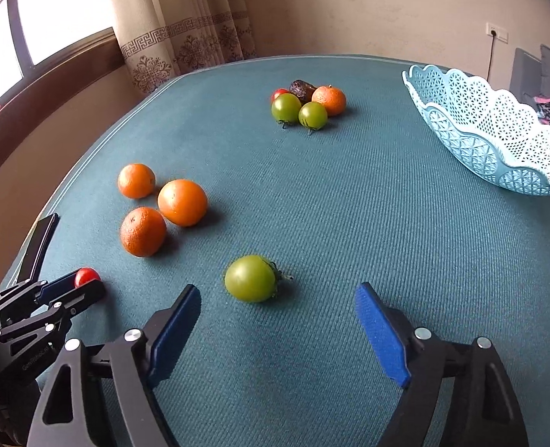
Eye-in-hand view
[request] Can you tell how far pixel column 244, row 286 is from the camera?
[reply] About 4.8 inches
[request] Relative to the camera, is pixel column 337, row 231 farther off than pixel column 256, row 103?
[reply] No
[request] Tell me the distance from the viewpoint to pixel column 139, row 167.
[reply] About 8.1 inches
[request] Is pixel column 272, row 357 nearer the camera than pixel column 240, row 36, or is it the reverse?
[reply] Pixel column 272, row 357
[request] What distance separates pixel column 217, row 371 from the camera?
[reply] About 4.5 inches
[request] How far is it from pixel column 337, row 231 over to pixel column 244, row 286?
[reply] About 2.9 inches
